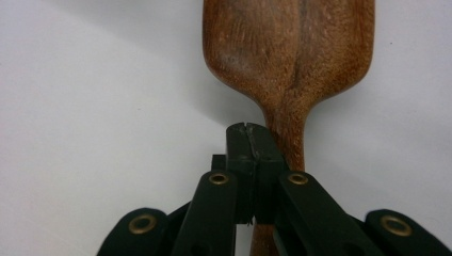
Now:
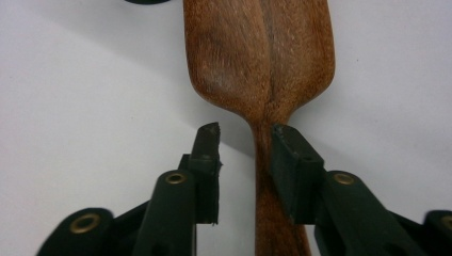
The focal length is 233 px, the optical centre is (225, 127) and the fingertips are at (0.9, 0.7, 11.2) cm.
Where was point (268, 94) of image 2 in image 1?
[290, 79]
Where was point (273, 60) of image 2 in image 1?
[302, 40]
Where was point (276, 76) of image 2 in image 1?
[303, 59]
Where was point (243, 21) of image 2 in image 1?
out of view
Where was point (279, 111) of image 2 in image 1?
[301, 101]
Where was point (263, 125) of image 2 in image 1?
[280, 114]
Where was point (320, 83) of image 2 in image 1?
[352, 75]
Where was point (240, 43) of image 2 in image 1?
[266, 15]
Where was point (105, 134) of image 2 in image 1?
[108, 128]
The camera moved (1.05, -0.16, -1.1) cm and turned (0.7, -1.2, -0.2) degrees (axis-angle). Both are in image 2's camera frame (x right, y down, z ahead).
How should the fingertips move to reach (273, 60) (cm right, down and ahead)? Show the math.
Same point in image 1: (302, 40)
Lens distortion: small
Corrected for the turn = (302, 40) rotated by (-0.7, 1.2, 0.2) degrees = (307, 43)
Disparity in x = 307 - 273 = 34 px
Pixels from centre = 307 - 225 = 82 px
Depth = (focal length · move right - pixels from centre · move ahead) / disparity = (233 · 1.05 - 82 · (-1.1)) / 34 = (244.65 - (-90.2)) / 34 = 334.85 / 34 = 9.8 cm
Right of the camera = (x - centre x) · depth / focal length = (273 - 225) · 9.8 / 233 = 2.0 cm
Down from the camera = (y - centre y) · depth / focal length = (60 - 127) · 9.8 / 233 = -2.8 cm
From the fingertips = (right, down, depth) - fingertips = (2.0, -2.8, 9.8) - (0.9, 0.7, 11.2) = (1.1, -3.5, -1.4) cm
Between the fingers? no
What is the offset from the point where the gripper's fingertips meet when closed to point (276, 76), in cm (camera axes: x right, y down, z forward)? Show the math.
Same point in image 1: (303, 59)
Lens distortion: small
Corrected for the turn = (303, 59) rotated by (-0.7, 1.2, 0.2) degrees = (308, 62)
Disparity in x = 308 - 276 = 32 px
Pixels from centre = 308 - 225 = 83 px
Depth = (focal length · move right - pixels from centre · move ahead) / disparity = (233 · 1.05 - 83 · (-1.1)) / 32 = (244.65 - (-91.3)) / 32 = 335.95 / 32 = 10.5 cm
Right of the camera = (x - centre x) · depth / focal length = (276 - 225) · 10.5 / 233 = 2.3 cm
Down from the camera = (y - centre y) · depth / focal length = (76 - 127) · 10.5 / 233 = -2.3 cm
From the fingertips = (right, down, depth) - fingertips = (2.3, -2.3, 10.5) - (0.9, 0.7, 11.2) = (1.4, -3.0, -0.7) cm
Between the fingers? no
